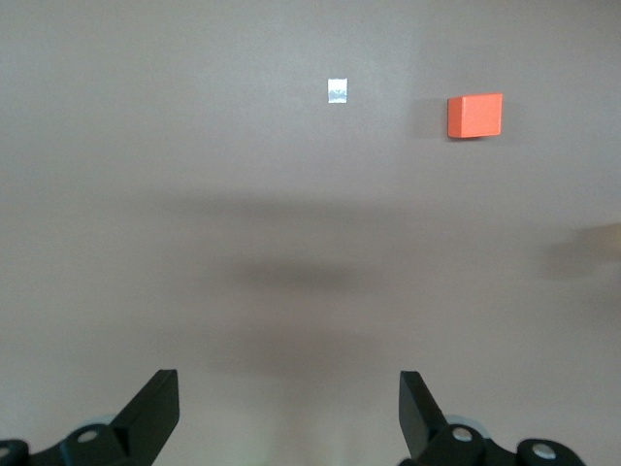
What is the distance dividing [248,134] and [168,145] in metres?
0.108

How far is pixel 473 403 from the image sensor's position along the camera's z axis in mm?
614

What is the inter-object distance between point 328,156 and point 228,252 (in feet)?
0.641

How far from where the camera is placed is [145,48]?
463 millimetres

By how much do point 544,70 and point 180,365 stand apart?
2.169 feet

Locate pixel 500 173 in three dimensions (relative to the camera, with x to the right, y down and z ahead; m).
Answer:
(0.257, -0.088, 0.515)

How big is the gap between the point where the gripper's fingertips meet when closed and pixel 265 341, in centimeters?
42.9

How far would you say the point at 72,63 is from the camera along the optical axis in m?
0.466

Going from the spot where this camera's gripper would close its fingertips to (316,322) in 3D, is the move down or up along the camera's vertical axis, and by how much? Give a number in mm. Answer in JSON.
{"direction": "down", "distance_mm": 67}

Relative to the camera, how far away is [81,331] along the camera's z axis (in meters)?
0.570

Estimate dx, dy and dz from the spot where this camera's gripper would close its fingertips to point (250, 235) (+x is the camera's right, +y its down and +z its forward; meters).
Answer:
(-0.078, -0.065, 0.368)

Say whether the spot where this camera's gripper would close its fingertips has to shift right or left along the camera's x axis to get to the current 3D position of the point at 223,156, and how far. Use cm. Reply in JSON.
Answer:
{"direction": "left", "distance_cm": 11.0}

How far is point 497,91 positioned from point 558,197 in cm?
17.5

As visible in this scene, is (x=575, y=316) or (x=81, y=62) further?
(x=575, y=316)

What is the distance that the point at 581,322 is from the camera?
57.8 centimetres

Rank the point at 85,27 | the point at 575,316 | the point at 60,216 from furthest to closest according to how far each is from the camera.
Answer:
the point at 575,316, the point at 60,216, the point at 85,27

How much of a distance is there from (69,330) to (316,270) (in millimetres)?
389

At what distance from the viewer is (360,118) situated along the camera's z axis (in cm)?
49.2

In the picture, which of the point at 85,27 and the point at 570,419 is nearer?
the point at 85,27

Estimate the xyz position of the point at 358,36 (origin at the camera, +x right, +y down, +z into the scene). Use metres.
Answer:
(0.056, -0.249, 0.464)

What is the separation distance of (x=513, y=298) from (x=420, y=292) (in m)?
0.144

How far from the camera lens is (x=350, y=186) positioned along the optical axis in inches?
20.35

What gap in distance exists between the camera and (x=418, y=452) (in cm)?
9.0

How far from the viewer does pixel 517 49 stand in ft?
1.546

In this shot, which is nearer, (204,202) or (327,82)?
(327,82)

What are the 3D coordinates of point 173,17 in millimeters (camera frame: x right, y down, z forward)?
(-171, -267, 454)

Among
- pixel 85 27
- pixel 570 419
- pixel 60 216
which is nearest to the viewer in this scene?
pixel 85 27
